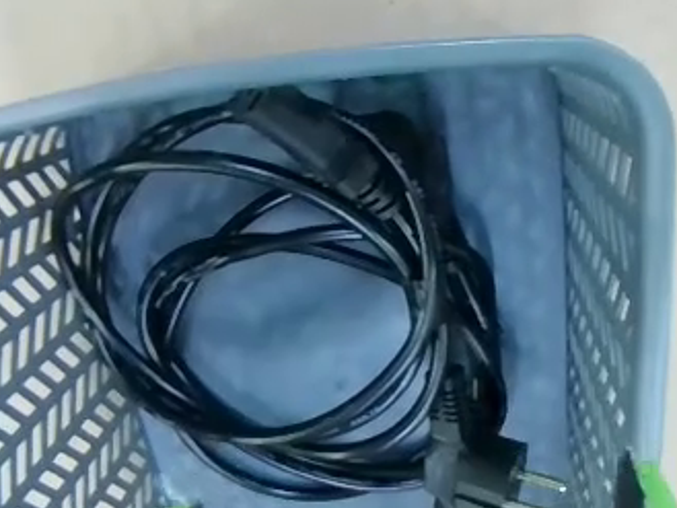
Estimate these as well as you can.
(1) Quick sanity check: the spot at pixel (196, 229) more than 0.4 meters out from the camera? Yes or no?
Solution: no
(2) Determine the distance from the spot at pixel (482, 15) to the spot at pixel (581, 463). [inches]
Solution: 7.2 inches
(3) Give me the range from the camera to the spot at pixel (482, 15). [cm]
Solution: 26.4 centimeters
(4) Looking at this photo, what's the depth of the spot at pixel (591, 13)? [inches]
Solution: 10.1 inches
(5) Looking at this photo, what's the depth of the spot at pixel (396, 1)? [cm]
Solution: 26.8 centimeters
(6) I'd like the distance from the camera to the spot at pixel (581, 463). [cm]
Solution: 28.9 centimeters
